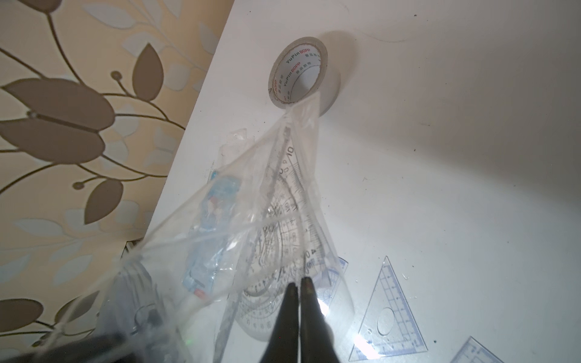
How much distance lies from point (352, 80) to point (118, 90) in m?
0.487

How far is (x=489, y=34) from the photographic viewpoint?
208 mm

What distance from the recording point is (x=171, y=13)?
0.455 meters

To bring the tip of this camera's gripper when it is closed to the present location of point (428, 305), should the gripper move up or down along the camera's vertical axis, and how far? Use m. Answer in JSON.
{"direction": "down", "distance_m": 0.067}

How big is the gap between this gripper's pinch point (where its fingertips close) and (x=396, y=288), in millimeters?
171

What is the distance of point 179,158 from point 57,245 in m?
0.312

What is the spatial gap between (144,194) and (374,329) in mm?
603

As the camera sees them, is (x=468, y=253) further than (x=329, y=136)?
No

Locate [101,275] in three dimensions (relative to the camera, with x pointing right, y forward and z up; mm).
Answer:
(-522, 545, -245)

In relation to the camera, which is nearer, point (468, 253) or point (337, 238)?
point (468, 253)

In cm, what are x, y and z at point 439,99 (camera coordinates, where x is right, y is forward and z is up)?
(15.7, 22.2, 8.0)

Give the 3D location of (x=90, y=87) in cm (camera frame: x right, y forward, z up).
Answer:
(-40.7, 40.3, 16.7)

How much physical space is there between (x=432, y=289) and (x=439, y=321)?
0.085 feet

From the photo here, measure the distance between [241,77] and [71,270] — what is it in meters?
0.591

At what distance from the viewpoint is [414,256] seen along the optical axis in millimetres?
212

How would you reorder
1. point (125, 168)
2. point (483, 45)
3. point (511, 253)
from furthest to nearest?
point (125, 168) → point (483, 45) → point (511, 253)

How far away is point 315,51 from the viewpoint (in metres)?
0.277

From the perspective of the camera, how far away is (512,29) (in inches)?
7.82

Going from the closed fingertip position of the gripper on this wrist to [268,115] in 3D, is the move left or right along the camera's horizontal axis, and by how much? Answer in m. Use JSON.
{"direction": "left", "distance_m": 0.047}

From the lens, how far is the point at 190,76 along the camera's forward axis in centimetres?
52.9

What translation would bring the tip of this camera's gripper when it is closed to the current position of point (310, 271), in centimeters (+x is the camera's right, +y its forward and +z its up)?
(1.8, 15.4, -5.6)

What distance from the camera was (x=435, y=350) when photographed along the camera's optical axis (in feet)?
0.627

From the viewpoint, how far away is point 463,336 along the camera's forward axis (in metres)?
0.183

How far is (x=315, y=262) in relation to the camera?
252 millimetres

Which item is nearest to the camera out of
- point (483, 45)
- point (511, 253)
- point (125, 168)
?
point (511, 253)

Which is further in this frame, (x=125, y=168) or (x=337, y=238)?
(x=125, y=168)

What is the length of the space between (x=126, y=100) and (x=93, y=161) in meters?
0.143
